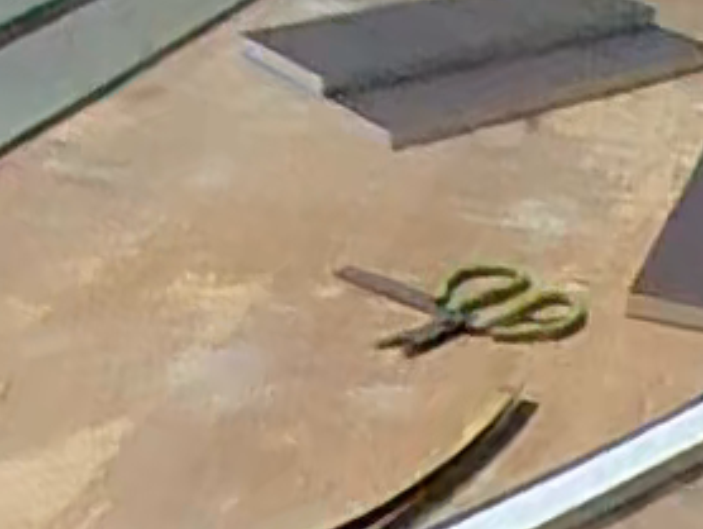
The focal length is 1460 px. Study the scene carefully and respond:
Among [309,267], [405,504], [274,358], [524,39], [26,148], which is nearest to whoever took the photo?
[405,504]

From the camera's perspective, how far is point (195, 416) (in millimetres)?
970

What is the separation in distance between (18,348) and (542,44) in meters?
0.709

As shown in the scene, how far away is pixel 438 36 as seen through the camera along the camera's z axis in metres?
1.531

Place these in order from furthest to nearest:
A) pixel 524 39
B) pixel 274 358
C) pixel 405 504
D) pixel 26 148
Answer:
pixel 524 39 > pixel 26 148 > pixel 274 358 > pixel 405 504

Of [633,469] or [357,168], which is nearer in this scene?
[633,469]

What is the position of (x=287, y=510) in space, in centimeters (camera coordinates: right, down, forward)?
(-4.0, 15.0, 88.4)

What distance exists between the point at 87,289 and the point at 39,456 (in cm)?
20.9

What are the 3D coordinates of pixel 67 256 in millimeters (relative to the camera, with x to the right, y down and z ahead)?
(-223, -6, 1147)

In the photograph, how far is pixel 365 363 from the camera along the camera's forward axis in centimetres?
104.2

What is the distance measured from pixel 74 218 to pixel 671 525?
1.891 feet

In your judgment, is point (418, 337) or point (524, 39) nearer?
point (418, 337)

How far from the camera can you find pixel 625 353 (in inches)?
42.08

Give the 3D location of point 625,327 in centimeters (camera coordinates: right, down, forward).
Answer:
(20.4, 4.7, 108.4)

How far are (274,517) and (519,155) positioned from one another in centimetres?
55.6

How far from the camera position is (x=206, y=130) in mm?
1330

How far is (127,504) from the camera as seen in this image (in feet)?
2.836

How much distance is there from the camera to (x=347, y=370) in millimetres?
1030

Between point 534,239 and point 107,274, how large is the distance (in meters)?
0.352

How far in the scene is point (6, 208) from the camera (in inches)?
47.82

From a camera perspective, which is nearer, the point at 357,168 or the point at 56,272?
the point at 56,272

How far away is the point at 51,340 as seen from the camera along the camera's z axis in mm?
1029

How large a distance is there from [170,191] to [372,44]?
36.9 centimetres
